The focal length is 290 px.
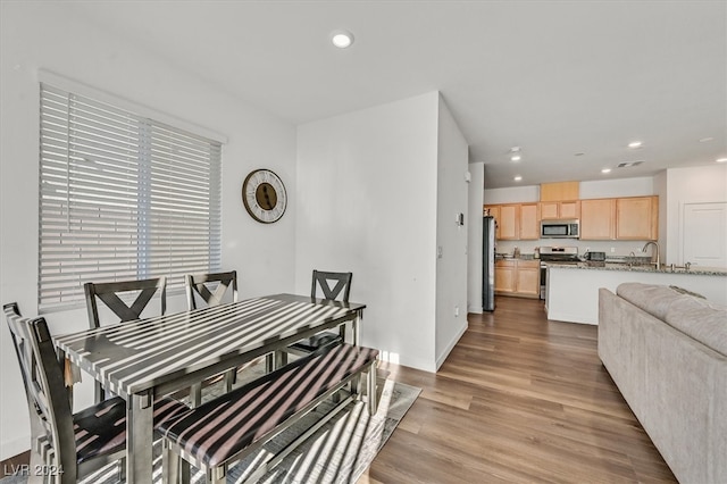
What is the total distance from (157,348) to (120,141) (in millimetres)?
1713

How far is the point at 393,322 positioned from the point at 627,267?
12.8 feet

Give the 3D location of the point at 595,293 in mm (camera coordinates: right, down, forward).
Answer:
(3619, 805, 4512)

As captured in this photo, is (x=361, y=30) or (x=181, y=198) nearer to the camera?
(x=361, y=30)

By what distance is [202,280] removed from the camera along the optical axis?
91.3 inches

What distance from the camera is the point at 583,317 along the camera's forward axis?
460 centimetres

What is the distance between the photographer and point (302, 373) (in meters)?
1.77

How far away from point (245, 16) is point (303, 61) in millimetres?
560

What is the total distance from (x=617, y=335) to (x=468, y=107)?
257 cm

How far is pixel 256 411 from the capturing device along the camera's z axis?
1.36 m

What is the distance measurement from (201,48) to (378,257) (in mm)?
2390

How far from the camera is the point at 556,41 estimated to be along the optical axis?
211cm

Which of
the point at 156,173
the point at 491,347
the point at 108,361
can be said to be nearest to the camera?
the point at 108,361

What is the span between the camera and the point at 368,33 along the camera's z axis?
2055mm

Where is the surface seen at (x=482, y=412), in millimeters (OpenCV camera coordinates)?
(881, 1269, 2150)

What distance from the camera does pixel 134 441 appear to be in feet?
3.49

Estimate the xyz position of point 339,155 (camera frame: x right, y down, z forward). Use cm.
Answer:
(-29, -103, 343)

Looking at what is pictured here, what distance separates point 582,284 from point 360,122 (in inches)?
169

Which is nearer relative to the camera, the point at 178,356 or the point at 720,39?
the point at 178,356

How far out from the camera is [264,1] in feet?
5.91

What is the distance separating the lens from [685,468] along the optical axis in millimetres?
1387

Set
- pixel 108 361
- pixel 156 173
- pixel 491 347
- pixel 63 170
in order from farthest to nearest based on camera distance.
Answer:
pixel 491 347 → pixel 156 173 → pixel 63 170 → pixel 108 361

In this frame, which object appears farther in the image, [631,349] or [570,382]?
[570,382]
